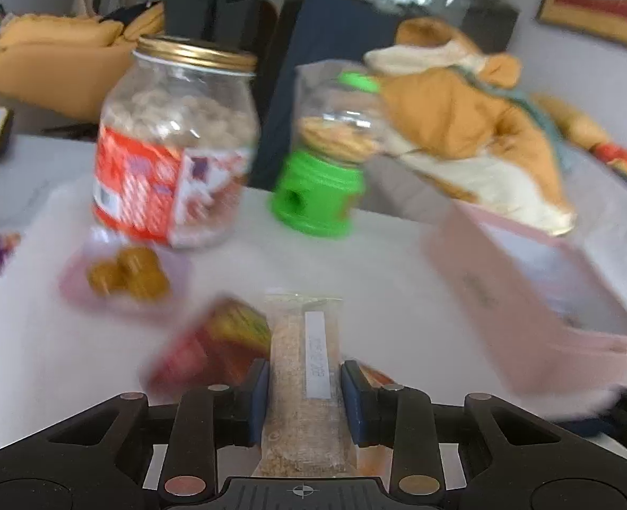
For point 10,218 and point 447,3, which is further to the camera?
point 447,3

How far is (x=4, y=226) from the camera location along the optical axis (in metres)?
0.40

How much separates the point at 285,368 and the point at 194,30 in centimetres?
126.4

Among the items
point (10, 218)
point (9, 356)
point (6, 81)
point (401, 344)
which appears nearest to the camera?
point (9, 356)

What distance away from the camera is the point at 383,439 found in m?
0.10

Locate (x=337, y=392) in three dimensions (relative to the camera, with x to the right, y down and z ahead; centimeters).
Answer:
(0.8, 4.6, 12.9)

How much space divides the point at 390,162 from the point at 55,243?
3.083ft

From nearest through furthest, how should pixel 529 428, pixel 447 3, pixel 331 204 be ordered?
pixel 529 428, pixel 331 204, pixel 447 3

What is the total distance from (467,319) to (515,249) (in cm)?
16.7

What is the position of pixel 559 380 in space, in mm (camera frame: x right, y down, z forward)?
(202, 99, 267)

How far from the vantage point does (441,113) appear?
0.99 meters

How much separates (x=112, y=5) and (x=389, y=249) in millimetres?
4893

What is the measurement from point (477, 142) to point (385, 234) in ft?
2.35

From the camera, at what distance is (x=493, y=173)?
2.896ft

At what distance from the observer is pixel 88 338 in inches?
7.30

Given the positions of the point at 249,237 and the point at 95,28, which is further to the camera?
the point at 95,28

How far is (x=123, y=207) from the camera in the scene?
0.815 ft

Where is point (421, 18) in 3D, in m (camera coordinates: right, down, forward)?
(0.432, -0.939, 1.338)

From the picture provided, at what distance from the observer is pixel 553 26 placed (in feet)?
4.38

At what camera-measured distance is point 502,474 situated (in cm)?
5.8

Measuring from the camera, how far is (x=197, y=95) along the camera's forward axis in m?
0.24

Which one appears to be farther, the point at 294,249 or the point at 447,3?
the point at 447,3

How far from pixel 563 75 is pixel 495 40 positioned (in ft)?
1.42
